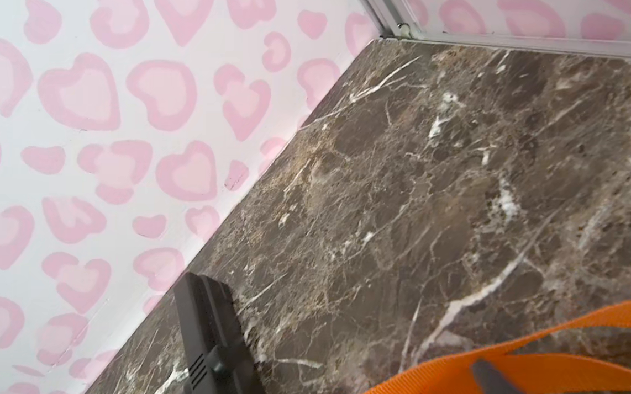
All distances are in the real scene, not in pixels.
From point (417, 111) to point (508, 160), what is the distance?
11.2 cm

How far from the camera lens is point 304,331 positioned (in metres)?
0.265

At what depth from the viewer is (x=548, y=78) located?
0.879 feet

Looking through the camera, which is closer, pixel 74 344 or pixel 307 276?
pixel 307 276

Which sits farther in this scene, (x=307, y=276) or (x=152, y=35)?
(x=152, y=35)

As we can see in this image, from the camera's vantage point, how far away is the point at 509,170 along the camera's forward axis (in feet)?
0.772

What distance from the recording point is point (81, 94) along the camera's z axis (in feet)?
1.301

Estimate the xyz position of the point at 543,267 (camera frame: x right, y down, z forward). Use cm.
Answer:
(11.7, 3.4, 18.9)

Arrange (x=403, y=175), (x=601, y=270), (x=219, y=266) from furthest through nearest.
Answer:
(x=219, y=266) → (x=403, y=175) → (x=601, y=270)

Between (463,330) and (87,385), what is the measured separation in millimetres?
529

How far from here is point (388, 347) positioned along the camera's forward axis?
216 millimetres

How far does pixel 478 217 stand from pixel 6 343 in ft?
1.796

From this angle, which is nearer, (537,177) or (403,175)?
(537,177)

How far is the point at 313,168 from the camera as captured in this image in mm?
394

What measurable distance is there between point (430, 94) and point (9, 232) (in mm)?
464

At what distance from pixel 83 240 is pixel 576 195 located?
48.8 cm

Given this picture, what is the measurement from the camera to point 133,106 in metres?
0.418

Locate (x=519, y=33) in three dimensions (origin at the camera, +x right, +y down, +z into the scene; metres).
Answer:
(0.178, -0.133, 0.324)

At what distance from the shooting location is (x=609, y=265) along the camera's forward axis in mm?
173

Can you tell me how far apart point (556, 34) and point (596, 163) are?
0.145 m

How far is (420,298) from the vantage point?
221 millimetres

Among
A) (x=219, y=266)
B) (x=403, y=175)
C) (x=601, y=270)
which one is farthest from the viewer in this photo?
(x=219, y=266)

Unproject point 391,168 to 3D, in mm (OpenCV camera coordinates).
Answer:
(63, -22, 305)
